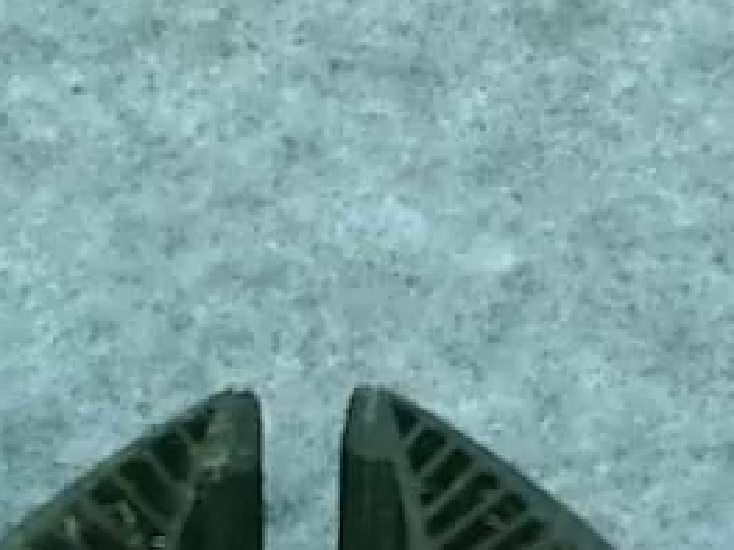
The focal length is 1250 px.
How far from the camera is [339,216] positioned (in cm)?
15.2

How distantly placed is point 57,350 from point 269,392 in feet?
0.084

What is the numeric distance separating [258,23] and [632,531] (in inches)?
2.98

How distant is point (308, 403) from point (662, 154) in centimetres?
5.3

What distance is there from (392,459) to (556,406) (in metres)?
0.042

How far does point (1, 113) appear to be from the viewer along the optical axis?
15.3 centimetres

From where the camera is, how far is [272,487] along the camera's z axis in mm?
147

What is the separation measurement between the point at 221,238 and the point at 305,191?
1.2cm

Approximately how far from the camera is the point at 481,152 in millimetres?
153

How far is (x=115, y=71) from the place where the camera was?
15.4cm

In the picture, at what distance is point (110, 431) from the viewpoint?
0.486 feet

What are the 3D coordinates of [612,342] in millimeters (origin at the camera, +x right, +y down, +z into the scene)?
(29, 8, 151)

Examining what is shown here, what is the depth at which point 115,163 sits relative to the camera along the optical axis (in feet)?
0.501

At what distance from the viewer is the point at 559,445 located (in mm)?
149

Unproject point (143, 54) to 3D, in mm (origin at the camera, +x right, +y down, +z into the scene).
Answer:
(-28, -27, 154)

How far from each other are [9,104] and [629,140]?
0.076 metres

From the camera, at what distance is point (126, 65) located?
15.4 centimetres

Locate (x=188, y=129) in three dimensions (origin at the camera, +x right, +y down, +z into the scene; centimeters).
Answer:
(-2.2, -1.8, 15.3)
